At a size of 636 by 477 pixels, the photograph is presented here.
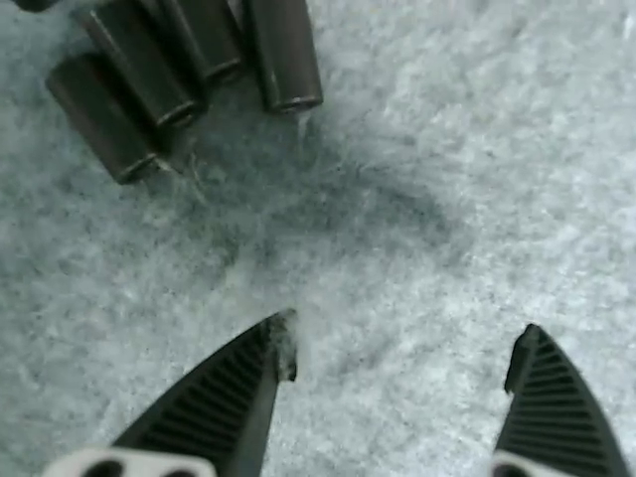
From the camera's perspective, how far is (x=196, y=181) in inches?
5.54

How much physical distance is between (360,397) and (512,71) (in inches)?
4.52

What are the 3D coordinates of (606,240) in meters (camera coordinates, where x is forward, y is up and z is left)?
(0.143, -0.001, -0.089)

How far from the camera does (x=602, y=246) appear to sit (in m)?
0.14

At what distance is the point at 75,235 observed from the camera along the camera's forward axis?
14.3 centimetres

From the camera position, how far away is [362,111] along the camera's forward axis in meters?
0.14

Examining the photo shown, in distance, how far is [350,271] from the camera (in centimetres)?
14.5

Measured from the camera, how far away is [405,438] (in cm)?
15.5

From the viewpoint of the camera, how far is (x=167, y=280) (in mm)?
145

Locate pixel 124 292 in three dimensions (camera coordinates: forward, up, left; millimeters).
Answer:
(146, -17, 66)

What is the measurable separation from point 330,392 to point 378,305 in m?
0.03

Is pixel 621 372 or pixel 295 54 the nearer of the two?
pixel 295 54

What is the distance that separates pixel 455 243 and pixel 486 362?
42 millimetres

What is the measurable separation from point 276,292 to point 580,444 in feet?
0.30

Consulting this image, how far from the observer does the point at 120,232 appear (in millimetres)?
143

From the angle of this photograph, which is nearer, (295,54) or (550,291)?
(295,54)

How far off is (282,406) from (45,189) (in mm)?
104

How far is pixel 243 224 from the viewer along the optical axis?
142 mm

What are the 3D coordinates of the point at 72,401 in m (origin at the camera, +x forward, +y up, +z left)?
(0.152, -0.055, 0.086)

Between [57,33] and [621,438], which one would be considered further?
[621,438]

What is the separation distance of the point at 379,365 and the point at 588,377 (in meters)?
0.07
